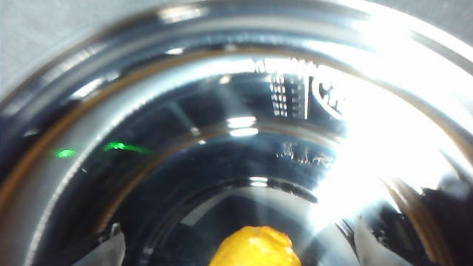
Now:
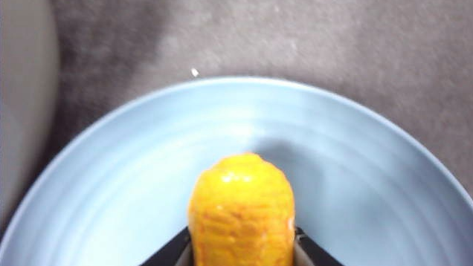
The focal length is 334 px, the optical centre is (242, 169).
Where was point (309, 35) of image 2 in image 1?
out of view
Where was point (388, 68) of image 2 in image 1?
out of view
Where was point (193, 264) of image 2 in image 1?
on the gripper
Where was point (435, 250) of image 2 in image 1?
out of view
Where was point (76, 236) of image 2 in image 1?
out of view
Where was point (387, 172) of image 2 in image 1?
out of view
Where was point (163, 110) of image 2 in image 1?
out of view
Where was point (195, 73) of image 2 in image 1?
out of view
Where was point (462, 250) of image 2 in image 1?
out of view
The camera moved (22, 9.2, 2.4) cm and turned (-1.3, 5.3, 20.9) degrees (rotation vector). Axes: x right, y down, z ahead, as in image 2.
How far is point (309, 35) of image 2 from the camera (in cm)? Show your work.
Match in image 1: out of view, so can't triangulate
Estimated depth ≈ 16.4 cm
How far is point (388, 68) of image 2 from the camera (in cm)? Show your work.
Match in image 1: out of view, so can't triangulate
Estimated depth ≈ 15.4 cm
